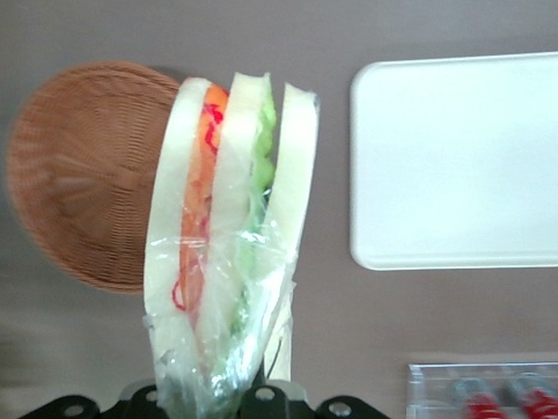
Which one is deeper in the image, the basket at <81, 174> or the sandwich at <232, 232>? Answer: The basket.
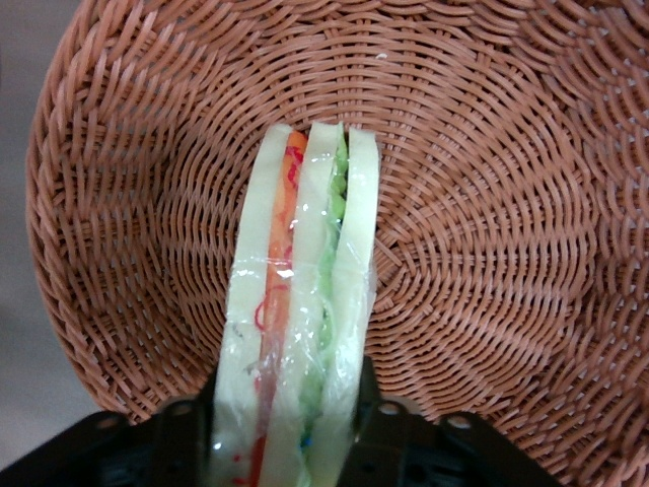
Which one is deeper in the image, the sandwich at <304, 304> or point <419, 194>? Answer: Point <419, 194>.
